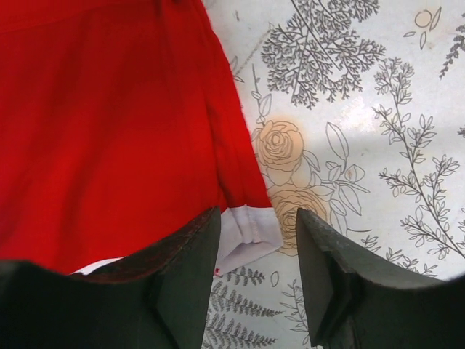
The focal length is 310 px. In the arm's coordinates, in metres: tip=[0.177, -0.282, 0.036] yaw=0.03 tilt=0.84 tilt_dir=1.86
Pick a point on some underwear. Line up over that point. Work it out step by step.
Underwear: pixel (109, 143)
Spot straight below the gripper: (267, 209)
Gap right in the image ≈ -0.094 m
Gap up in the image ≈ 0.036 m
Image right, in the arm's axes = (cos(yaw), sin(yaw)) = (cos(0.03), sin(0.03)) = (1.000, 0.030)
Image up, in the arm's axes = (-sin(yaw), cos(yaw)) = (-0.030, 1.000)
Move = gap right × image right + gap up × image up = -0.094 × (1.000, 0.030) + 0.036 × (-0.030, 1.000) = (-0.095, 0.033) m
New position = tip + move = (0.177, -0.282) + (-0.095, 0.033) = (0.082, -0.249) m
Length of the move = √((-0.095)² + 0.033²) = 0.101 m
Lined up before the move (within 0.02 m)? 0.101 ≥ 0.02, so no
